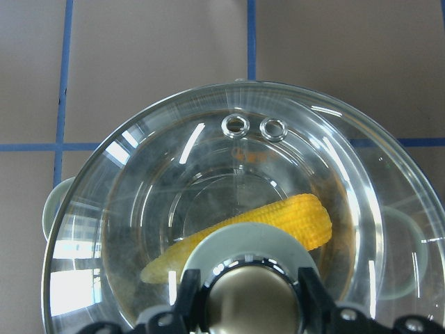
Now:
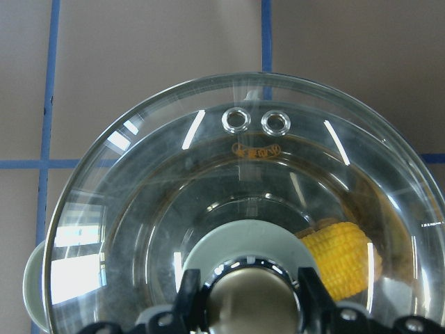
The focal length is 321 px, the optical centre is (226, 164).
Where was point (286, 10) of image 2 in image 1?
[268, 15]
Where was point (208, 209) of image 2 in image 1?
[198, 177]
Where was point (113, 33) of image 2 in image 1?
[119, 33]
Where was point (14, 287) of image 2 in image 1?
[33, 252]
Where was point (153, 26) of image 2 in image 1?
[153, 27]
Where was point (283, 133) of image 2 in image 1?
moved
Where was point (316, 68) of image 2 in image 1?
[293, 65]
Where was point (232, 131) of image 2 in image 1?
moved
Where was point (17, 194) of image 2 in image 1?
[35, 173]
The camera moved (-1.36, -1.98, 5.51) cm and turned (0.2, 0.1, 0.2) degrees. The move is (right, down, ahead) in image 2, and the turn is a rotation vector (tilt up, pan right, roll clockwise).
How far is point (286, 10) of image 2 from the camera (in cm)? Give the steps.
Match in image 1: (268, 15)
Lens distortion: small
With the camera's turn undone = (268, 15) rotated by (-0.2, -0.1, -0.2) degrees = (267, 16)
Disparity in x = 267 - 286 = -19 px
Pixels from centre = 267 - 226 = 41 px
Depth = (focal length · move right - pixels from centre · move ahead) / disparity = (321 · (-1.36) - 41 · 5.51) / (-19) = (-436.56 - 225.91) / (-19) = -662.47 / (-19) = 34.9 cm
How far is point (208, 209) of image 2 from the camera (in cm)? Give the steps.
Match in image 1: (198, 177)
Lens distortion: small
With the camera's turn undone = (198, 177) rotated by (-0.2, -0.1, -0.2) degrees = (197, 178)
Disparity in y = 178 - 209 = -31 px
Pixels from centre = 178 - 164 = 14 px
Depth = (focal length · move down - pixels from centre · move ahead) / disparity = (321 · (-1.98) - 14 · 5.51) / (-31) = (-635.58 - 77.14) / (-31) = -712.72 / (-31) = 23.0 cm
